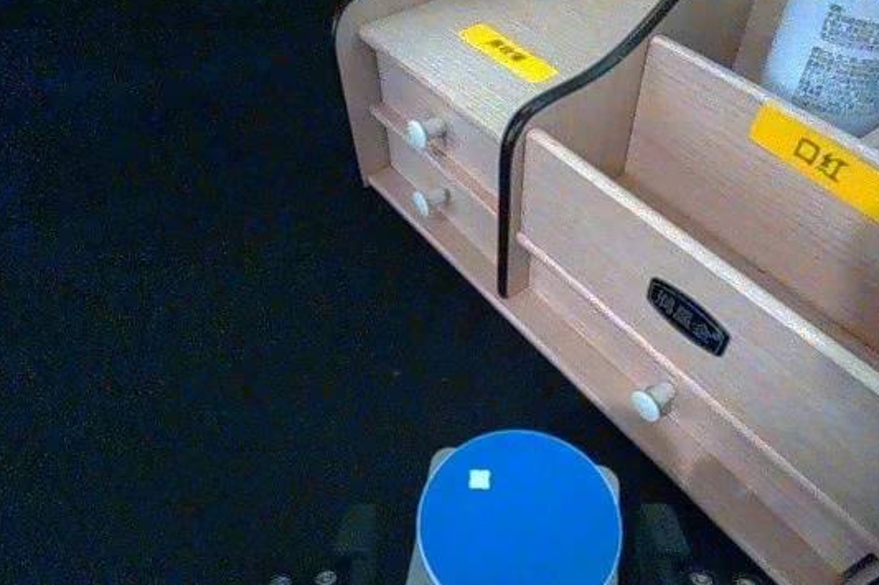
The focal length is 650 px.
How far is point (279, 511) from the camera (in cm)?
23.0
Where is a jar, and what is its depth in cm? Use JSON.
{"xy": [518, 531], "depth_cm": 16.9}
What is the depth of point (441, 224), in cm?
30.9
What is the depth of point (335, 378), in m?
0.27
